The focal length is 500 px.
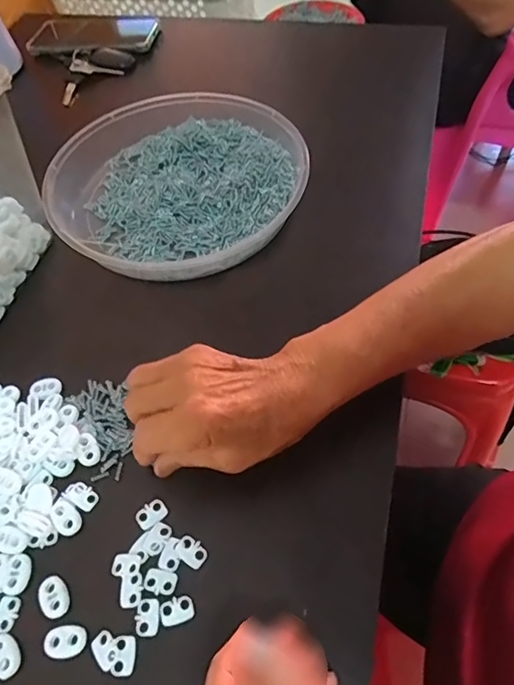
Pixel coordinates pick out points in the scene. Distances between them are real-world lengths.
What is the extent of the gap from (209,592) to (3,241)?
0.32 meters

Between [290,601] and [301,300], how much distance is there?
229mm

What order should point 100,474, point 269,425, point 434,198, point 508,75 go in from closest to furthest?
point 269,425
point 100,474
point 508,75
point 434,198

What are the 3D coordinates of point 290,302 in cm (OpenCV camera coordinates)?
(2.8, -3.4, 42.2)

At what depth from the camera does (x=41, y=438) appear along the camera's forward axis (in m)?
0.34

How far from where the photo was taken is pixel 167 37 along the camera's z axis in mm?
672

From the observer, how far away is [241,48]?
0.65 meters

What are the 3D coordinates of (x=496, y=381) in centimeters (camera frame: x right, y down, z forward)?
(33.3, 5.4, 70.0)

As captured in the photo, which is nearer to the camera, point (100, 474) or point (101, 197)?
point (100, 474)

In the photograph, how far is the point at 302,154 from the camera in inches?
18.09

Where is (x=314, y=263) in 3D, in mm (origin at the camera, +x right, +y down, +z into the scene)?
(50, -69, 437)

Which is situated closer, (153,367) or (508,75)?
(153,367)

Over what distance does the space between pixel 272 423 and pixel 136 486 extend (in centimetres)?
10.8

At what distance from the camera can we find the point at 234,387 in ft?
0.93

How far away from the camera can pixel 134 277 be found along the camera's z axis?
1.399 ft

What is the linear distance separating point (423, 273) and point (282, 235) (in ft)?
0.49

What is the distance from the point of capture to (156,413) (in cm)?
29.2

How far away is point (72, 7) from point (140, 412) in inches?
29.74

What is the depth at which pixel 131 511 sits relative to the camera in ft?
1.04

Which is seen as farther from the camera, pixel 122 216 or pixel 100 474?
pixel 122 216

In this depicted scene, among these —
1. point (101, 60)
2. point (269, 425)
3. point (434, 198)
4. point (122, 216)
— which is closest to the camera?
point (269, 425)

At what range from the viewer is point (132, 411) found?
12.03 inches

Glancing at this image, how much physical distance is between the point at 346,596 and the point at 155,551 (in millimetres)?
114
